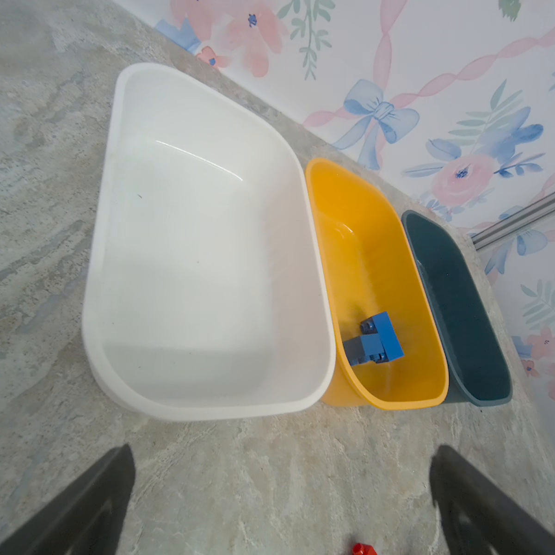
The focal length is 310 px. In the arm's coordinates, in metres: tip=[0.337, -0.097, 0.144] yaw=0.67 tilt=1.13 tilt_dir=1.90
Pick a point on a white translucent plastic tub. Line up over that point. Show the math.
White translucent plastic tub: pixel (210, 340)
Going straight down, the gripper lands at: (150, 481)
Gap right in the picture ~ 0.025 m
Gap up in the picture ~ 0.088 m
Picture right, in the arm's axes = (cos(yaw), sin(yaw)) = (cos(0.67), sin(0.67)) = (0.784, 0.621)
Picture up, in the arm's axes = (-sin(yaw), cos(yaw)) = (-0.621, 0.784)
Move = gap right * picture right + gap up * picture up = 0.025 * (0.784, 0.621) + 0.088 * (-0.621, 0.784) = (-0.035, 0.085) m
Goal = tip + move = (0.337, -0.097) + (-0.035, 0.085) = (0.302, -0.012) m
Length of the move = sqrt((-0.035)**2 + 0.085**2) = 0.092 m
Lined up to begin with (within 0.02 m)? 0.092 >= 0.02, so no
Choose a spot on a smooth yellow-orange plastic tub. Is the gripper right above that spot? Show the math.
Smooth yellow-orange plastic tub: pixel (373, 282)
Going straight down, the gripper lands at: (150, 481)
Gap right in the picture ~ 0.236 m
Gap up in the picture ~ 0.210 m
Picture right, in the arm's axes = (cos(yaw), sin(yaw)) = (cos(0.67), sin(0.67)) = (0.784, 0.621)
Picture up, in the arm's axes = (-sin(yaw), cos(yaw)) = (-0.621, 0.784)
Move = gap right * picture right + gap up * picture up = 0.236 * (0.784, 0.621) + 0.210 * (-0.621, 0.784) = (0.055, 0.311) m
Goal = tip + move = (0.337, -0.097) + (0.055, 0.311) = (0.392, 0.214) m
Length of the move = sqrt(0.055**2 + 0.311**2) = 0.316 m
Lined up (within 0.02 m)? 0.316 >= 0.02, so no
